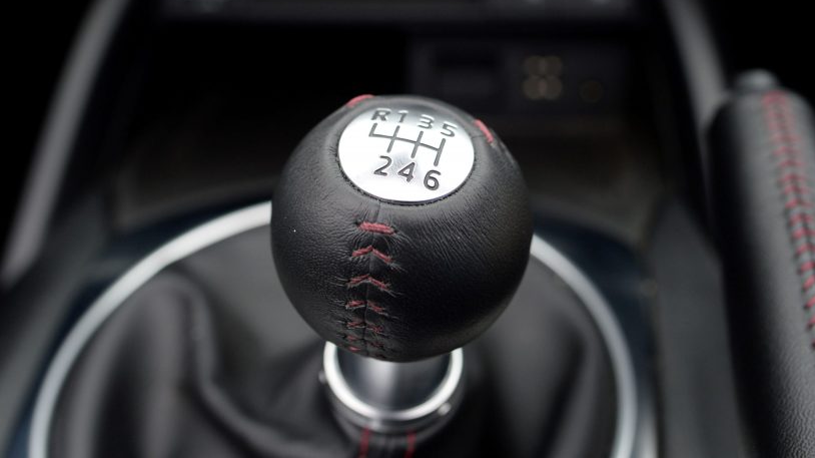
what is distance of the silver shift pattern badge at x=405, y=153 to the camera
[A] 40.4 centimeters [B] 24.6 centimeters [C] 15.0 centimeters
B

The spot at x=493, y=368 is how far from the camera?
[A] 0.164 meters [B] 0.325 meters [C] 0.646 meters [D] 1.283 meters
B

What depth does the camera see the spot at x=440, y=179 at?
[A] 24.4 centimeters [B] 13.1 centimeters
A

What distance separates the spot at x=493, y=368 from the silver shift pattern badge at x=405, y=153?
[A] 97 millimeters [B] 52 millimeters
A

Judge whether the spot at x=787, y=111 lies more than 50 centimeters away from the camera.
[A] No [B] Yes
A

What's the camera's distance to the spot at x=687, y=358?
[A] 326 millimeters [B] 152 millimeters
A

